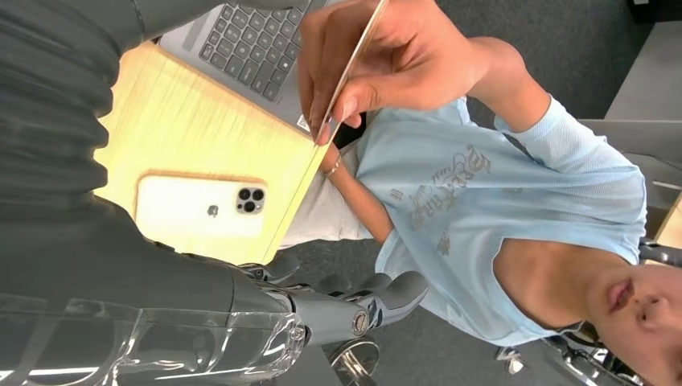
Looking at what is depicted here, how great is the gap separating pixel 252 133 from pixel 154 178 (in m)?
0.14

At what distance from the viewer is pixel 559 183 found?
52.0cm

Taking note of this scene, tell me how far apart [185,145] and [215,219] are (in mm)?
108

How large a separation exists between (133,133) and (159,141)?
29 mm

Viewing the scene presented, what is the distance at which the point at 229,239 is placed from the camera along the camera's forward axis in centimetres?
50.1

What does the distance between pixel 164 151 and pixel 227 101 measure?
3.97 inches

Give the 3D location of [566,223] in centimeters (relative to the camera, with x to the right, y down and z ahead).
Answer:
(33.6, 3.8, 50.9)

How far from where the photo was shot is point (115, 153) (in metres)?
0.40

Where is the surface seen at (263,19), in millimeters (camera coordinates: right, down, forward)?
(-96, -224, 433)

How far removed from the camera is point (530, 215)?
0.54 m

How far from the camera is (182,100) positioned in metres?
0.42

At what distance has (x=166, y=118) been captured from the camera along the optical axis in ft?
1.38

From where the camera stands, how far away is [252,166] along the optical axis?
1.624 ft

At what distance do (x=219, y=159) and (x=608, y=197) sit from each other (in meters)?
0.55

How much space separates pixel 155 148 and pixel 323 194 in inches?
16.19

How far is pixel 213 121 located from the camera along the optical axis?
1.471 feet

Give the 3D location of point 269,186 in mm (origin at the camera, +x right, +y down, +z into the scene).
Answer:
(-106, -16, 519)

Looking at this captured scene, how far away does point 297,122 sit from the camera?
0.50 metres
